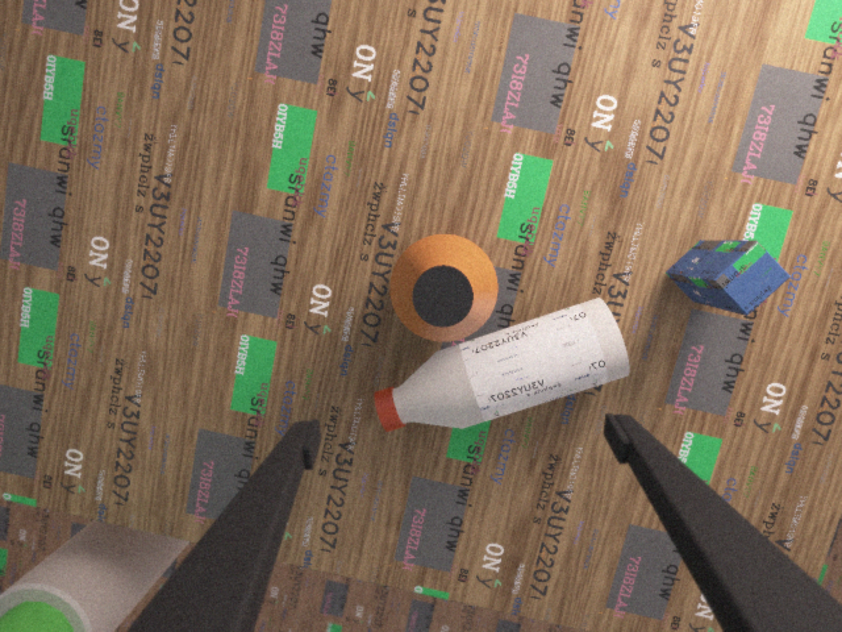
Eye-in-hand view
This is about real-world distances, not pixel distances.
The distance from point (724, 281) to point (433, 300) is 18.4 cm.
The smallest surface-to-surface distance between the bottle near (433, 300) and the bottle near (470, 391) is 1.6 cm.
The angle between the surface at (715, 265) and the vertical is 0 degrees.
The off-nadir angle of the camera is 9 degrees.
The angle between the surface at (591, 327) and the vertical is 54 degrees.
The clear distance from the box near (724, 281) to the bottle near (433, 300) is 13.0 cm.
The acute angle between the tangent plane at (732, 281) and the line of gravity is 90 degrees.
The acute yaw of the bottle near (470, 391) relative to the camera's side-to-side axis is 19 degrees.
